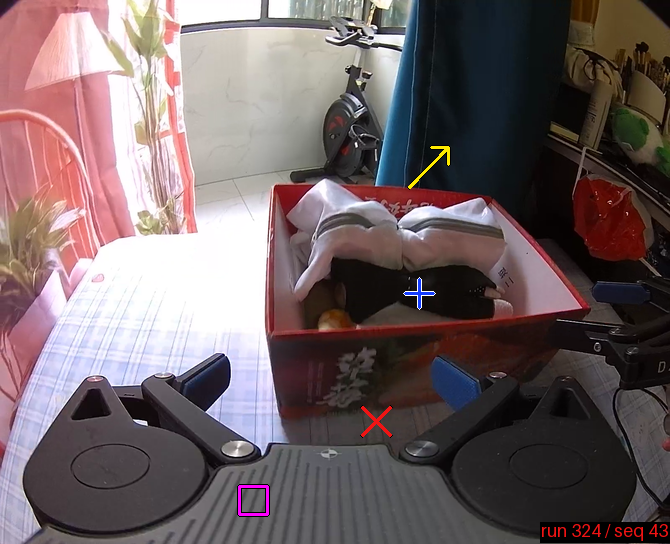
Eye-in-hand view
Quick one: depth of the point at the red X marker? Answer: 282 mm
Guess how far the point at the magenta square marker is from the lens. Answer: 45 mm
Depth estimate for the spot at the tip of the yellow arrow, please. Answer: 470 mm
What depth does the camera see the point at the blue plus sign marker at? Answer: 320 mm
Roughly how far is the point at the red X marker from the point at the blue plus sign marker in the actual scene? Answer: 138 mm
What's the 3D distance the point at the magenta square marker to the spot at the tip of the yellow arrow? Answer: 546 mm
